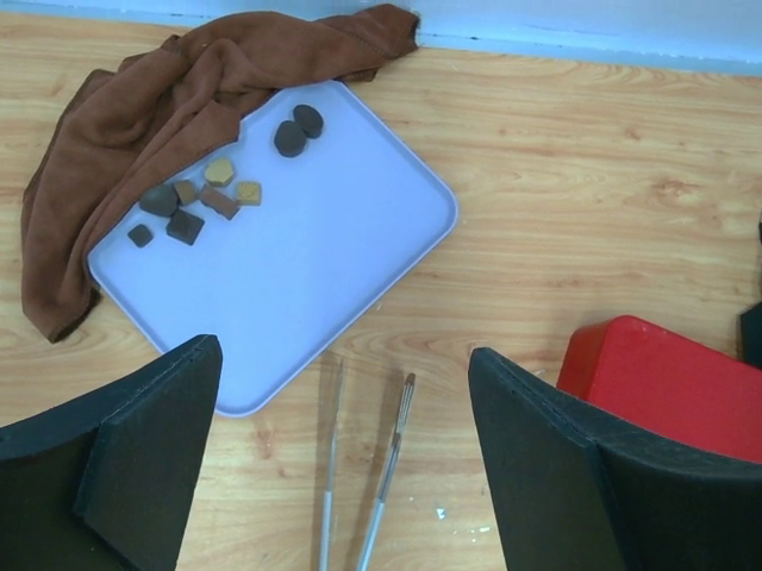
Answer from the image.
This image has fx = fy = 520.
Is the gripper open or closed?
It is open.

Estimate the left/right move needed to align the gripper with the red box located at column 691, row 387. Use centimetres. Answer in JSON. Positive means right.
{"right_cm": 28.8}

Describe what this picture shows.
A gripper's two dark fingers are over a wood-grain surface with a pale lavender-blue tray holding small dark, brown and tan pieces, a brown cloth draped over its edge, two thin metal tools and a red box-like object.

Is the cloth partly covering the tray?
Yes, it is.

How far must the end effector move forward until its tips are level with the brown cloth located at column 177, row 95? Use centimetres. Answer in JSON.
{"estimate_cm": 37.4}

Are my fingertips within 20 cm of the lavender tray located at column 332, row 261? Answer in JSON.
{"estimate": false}

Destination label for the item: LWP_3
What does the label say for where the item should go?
LWP_3

